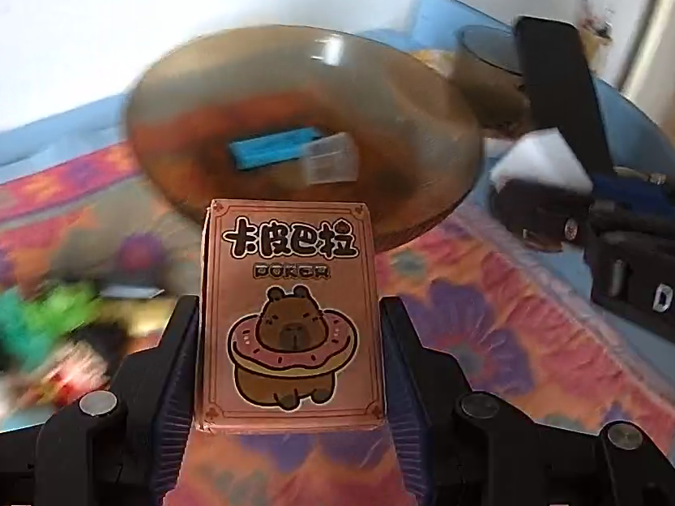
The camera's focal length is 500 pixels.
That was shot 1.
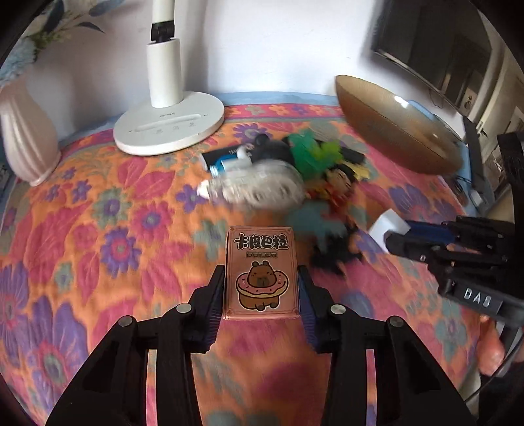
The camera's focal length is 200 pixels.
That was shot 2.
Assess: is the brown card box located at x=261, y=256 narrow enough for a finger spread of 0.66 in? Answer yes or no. No.
